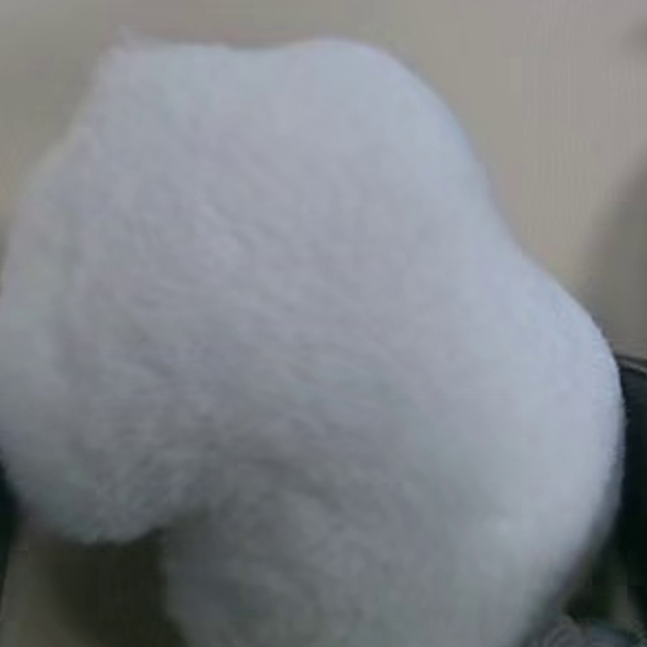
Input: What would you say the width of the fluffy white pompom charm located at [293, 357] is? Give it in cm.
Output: 6.1
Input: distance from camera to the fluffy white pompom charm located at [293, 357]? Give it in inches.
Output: 2.7
